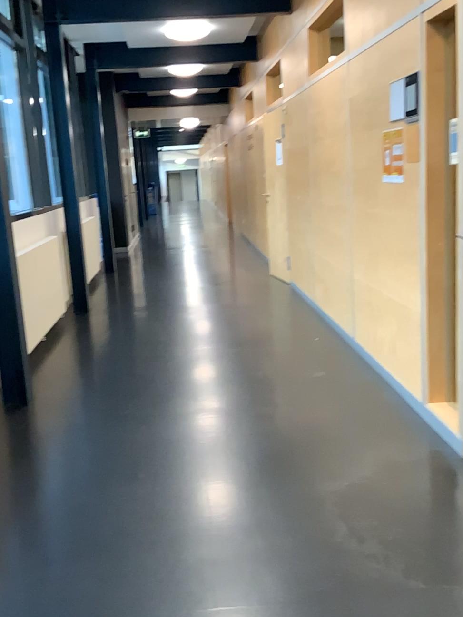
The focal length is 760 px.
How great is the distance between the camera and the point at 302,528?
2924 millimetres

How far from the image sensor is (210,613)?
7.85 ft

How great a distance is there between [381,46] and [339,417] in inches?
80.2

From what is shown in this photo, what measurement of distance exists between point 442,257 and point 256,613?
2117 mm

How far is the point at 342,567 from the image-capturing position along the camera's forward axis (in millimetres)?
2628

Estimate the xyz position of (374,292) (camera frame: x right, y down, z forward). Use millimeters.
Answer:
(868, -96, 4624)

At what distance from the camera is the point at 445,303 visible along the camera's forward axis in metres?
3.89

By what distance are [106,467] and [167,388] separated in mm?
1214

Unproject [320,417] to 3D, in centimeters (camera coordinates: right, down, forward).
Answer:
(49, 60, 415)

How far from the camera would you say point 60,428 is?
4.21 metres

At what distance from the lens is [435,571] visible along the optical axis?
2572 millimetres

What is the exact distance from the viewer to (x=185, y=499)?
10.6ft

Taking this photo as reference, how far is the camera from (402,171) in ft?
13.7

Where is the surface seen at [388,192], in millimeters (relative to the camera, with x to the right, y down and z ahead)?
(894, -659, 4336)

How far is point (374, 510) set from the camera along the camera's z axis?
304cm
